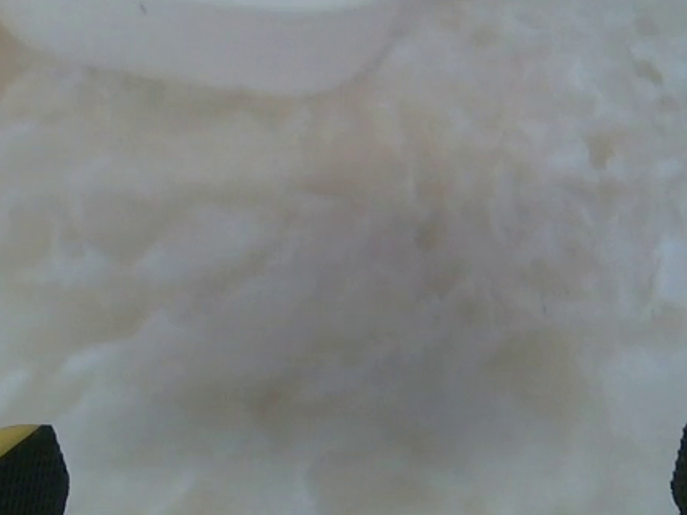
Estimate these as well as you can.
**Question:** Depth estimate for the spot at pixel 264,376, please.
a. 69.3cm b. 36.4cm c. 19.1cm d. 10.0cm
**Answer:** c.

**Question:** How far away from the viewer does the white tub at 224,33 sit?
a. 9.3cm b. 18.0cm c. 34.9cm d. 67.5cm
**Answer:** b.

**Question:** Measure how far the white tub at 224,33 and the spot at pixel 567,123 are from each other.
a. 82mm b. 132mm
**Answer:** b.

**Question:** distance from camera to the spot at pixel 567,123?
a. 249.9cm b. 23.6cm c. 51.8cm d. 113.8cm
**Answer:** b.

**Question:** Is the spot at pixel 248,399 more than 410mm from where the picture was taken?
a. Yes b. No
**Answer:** b.

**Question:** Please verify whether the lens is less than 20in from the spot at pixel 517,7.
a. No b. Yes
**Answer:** b.

